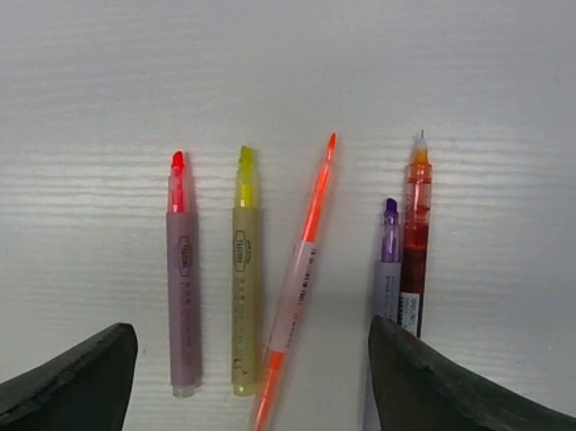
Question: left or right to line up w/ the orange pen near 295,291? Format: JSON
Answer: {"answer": "right"}

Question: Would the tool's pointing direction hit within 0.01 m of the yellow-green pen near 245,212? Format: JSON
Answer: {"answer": false}

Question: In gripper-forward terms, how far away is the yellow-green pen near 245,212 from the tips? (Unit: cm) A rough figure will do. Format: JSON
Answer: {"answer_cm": 7}

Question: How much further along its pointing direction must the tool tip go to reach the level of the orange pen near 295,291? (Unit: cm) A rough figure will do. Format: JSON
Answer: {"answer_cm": 5}

